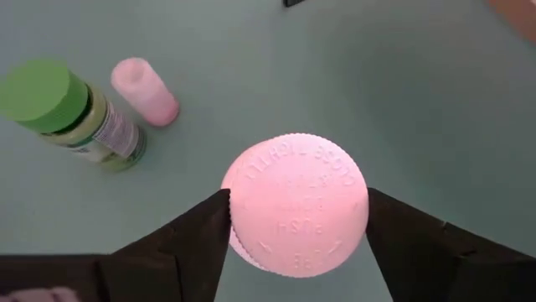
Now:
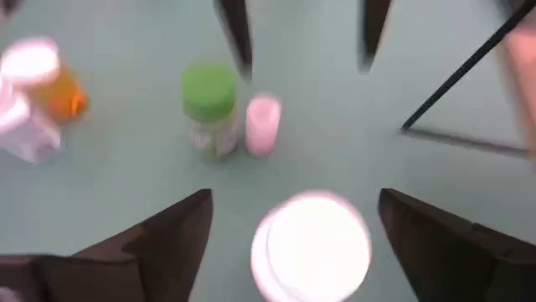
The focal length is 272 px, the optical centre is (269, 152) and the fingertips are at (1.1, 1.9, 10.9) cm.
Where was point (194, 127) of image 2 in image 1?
[65, 144]
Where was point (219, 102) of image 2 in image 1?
[64, 97]
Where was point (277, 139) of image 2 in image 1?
[175, 95]
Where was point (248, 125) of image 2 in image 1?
[126, 97]
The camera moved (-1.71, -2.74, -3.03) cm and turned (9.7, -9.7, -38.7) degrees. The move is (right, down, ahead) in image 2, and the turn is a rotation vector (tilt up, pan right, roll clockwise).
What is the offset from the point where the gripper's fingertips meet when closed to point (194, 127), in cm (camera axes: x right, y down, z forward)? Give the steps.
In image 1: (65, 144)
Lens distortion: small
Without the rotation = (65, 144) rotated by (-9.7, 9.7, 38.7) degrees = (159, 88)
Disparity in y = 88 - 127 = -39 px
Pixels from centre = 88 - 152 = -64 px
Depth = (focal length × move down - pixels from centre × move ahead) / disparity = (272 × (-2.74) - (-64) × (-3.03)) / (-39) = (-745.28 - 193.92) / (-39) = -939.2 / (-39) = 24.1 cm
Right of the camera = (x - centre x) × depth / focal length = (194 - 269) × 24.1 / 272 = -6.6 cm
Down from the camera = (y - centre y) × depth / focal length = (127 - 152) × 24.1 / 272 = -2.2 cm
From the fingertips = (right, down, depth) - fingertips = (-6.6, -2.2, 24.1) - (1.1, 1.9, 10.9) = (-7.7, -4.1, 13.2) cm
If I closed now, would that point be between the fingertips? no
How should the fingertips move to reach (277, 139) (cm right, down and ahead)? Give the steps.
In image 1: (175, 95)
Lens distortion: small
Without the rotation = (175, 95) rotated by (-9.7, 9.7, 38.7) degrees = (261, 111)
Disparity in y = 111 - 139 = -28 px
Pixels from centre = 111 - 152 = -41 px
Depth = (focal length × move down - pixels from centre × move ahead) / disparity = (272 × (-2.74) - (-41) × (-3.03)) / (-28) = (-745.28 - 124.23) / (-28) = -869.51 / (-28) = 31.1 cm
Right of the camera = (x - centre x) × depth / focal length = (277 - 269) × 31.1 / 272 = 0.9 cm
Down from the camera = (y - centre y) × depth / focal length = (139 - 152) × 31.1 / 272 = -1.5 cm
From the fingertips = (right, down, depth) - fingertips = (0.9, -1.5, 31.1) - (1.1, 1.9, 10.9) = (-0.2, -3.4, 20.2) cm
If I closed now, would that point be between the fingertips? no
